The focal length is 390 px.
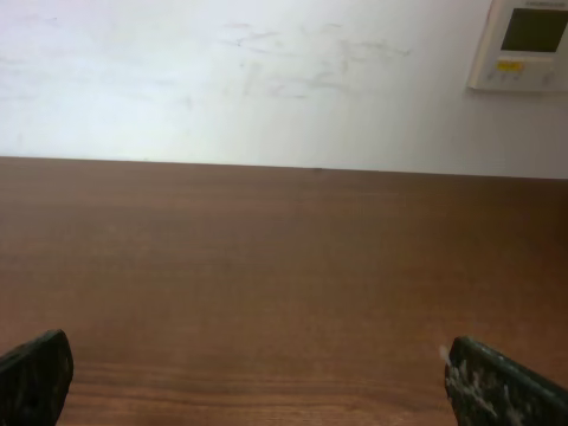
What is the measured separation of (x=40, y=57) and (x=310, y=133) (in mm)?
408

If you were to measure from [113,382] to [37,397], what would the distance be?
21.9cm

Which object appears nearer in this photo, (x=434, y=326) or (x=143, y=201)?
(x=434, y=326)

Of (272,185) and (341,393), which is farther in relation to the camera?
(272,185)

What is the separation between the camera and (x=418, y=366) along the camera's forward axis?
0.308 meters

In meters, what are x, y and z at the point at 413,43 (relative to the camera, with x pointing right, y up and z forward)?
(0.183, 0.241, 0.553)

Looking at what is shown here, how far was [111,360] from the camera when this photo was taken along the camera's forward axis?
11.15 inches

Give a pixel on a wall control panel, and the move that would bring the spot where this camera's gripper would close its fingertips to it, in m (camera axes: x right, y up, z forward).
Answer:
(552, 46), offset (0.387, 0.272, 0.470)

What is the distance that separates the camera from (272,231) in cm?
46.1

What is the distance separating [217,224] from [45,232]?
194 mm

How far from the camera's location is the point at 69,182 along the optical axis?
524mm

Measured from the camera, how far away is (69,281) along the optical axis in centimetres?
35.3

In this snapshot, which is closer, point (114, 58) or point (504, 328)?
point (504, 328)

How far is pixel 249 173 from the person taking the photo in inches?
23.60

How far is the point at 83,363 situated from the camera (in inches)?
10.97

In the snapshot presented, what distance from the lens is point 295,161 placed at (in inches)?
24.81

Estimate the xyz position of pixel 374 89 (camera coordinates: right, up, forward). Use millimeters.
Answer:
(135, 185, 582)

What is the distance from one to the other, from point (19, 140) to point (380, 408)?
2.051 ft
